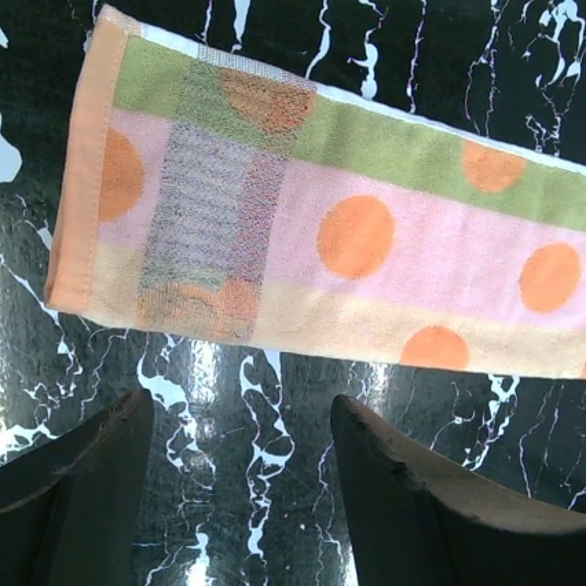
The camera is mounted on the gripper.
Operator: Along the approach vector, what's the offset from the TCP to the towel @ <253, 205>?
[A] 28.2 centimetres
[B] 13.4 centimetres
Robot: [B]
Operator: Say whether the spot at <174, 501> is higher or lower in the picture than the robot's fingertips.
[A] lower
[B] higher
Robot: [A]
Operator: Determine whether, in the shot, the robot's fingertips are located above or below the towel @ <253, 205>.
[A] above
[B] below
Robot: [B]
